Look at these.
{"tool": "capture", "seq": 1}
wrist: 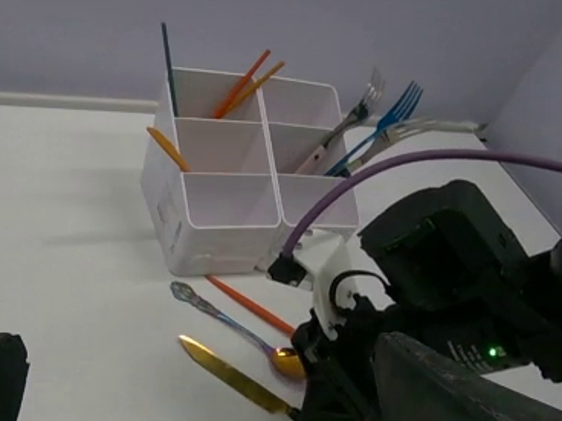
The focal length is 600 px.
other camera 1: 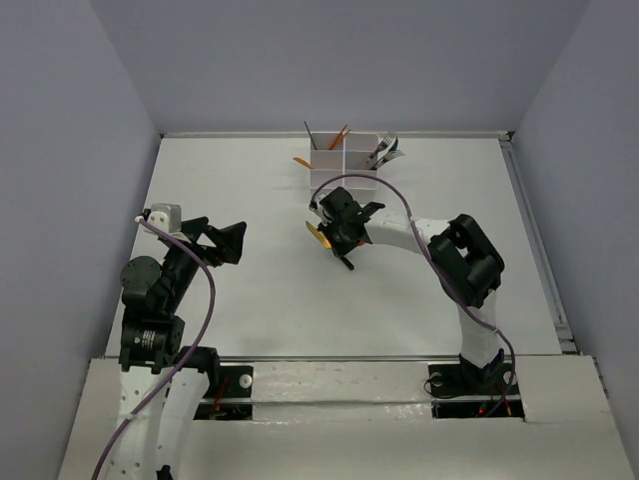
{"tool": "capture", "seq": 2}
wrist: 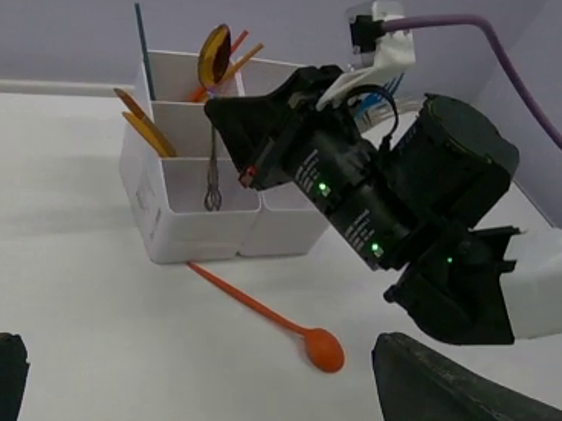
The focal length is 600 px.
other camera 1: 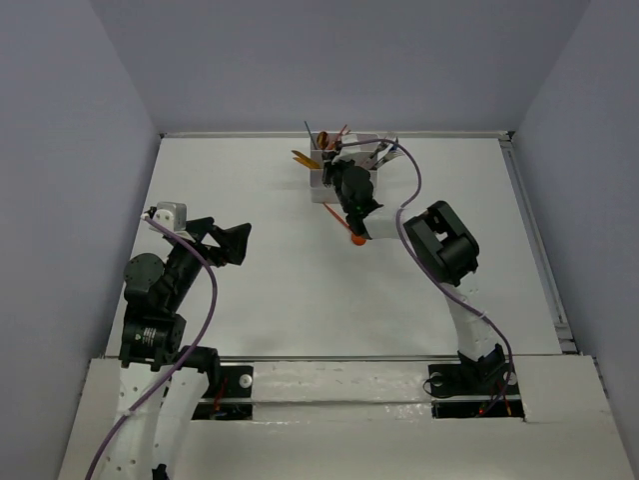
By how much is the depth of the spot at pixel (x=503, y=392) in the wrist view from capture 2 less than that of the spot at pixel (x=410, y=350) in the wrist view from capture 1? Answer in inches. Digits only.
1.0
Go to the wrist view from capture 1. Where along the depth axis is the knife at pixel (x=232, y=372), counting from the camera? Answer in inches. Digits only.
19.8
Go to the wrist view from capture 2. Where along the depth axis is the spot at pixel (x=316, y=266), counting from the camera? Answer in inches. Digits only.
25.0
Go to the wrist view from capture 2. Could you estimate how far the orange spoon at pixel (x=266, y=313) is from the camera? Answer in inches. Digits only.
21.8
